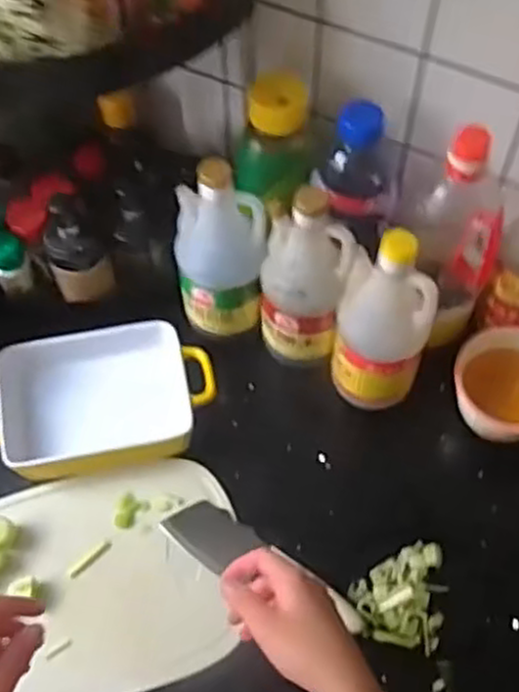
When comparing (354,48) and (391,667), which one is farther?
(354,48)

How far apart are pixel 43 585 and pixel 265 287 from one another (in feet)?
1.149

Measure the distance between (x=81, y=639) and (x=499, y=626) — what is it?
384mm

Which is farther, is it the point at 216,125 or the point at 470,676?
the point at 216,125

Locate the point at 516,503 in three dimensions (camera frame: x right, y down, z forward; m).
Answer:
(0.259, 0.158, 0.742)

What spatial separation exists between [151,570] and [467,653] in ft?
0.994

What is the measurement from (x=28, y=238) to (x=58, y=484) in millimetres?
258

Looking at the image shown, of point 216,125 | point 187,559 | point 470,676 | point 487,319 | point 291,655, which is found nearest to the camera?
point 291,655

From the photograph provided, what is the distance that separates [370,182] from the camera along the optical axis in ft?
2.440

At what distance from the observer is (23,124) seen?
2.587 ft

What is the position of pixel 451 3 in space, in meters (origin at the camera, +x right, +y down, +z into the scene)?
(0.159, -0.280, 0.649)

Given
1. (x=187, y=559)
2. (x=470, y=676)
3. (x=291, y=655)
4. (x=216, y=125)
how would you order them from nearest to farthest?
1. (x=291, y=655)
2. (x=470, y=676)
3. (x=187, y=559)
4. (x=216, y=125)

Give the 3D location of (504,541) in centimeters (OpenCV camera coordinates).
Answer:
(24.0, 19.1, 71.8)

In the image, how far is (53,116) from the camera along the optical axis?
0.801 m

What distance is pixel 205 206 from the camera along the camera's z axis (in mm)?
729

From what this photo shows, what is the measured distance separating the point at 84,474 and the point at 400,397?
1.083 ft

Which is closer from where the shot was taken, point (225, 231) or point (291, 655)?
point (291, 655)

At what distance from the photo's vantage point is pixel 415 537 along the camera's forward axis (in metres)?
0.721

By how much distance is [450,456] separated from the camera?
0.785 meters

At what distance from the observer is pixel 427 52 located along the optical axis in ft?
2.266

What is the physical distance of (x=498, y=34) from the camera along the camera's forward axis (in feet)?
2.128

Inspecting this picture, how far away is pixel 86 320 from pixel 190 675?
0.407 meters

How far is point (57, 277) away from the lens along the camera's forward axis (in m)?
0.851
